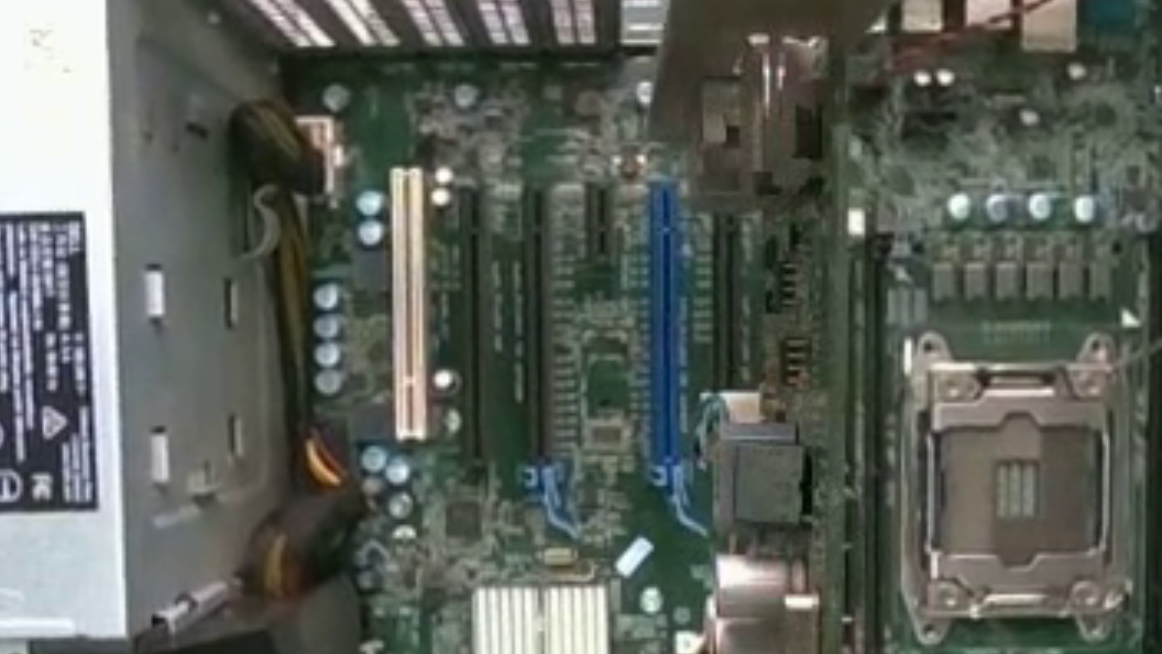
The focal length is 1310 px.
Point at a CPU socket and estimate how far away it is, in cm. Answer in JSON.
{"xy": [1018, 450], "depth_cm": 42.7}
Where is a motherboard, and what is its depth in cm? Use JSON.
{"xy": [546, 335], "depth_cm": 42.2}
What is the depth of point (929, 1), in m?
0.406
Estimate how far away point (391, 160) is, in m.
0.420
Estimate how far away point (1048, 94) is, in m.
0.424
